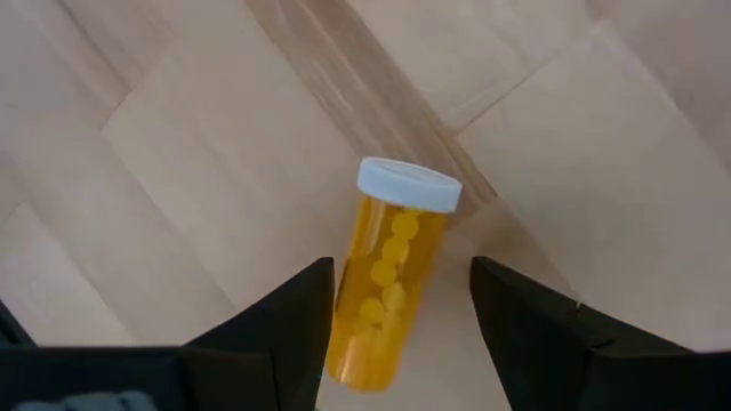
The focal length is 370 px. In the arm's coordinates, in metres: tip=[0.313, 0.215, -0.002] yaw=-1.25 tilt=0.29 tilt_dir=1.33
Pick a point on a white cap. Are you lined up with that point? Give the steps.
White cap: at (409, 185)
Going straight down, the gripper lands at: (402, 270)
Gap right in the image ~ 0.004 m
Gap up in the image ~ 0.028 m
Image right, in the arm's axes = (cos(yaw), sin(yaw)) = (cos(-1.25), sin(-1.25)) = (0.315, -0.949)
Image up, in the arm's axes = (-sin(yaw), cos(yaw)) = (0.949, 0.315)
Move = gap right * image right + gap up * image up = 0.004 * (0.315, -0.949) + 0.028 * (0.949, 0.315) = (0.028, 0.005) m
Target = tip + move = (0.313, 0.215) + (0.028, 0.005) = (0.341, 0.220) m
Length of the move = sqrt(0.028**2 + 0.005**2) = 0.028 m
Lined up (within 0.02 m)? 0.028 >= 0.02, so no
